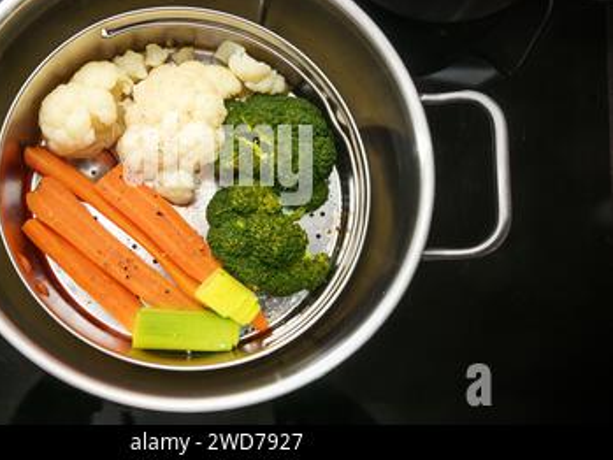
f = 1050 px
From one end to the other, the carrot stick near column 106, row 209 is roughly 12.3 centimetres.
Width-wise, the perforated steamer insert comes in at 21.3 centimetres.
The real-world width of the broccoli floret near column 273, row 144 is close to 6.4 centimetres.
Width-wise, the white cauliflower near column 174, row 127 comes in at 7.3 centimetres.
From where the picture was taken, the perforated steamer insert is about 61.5 centimetres away.
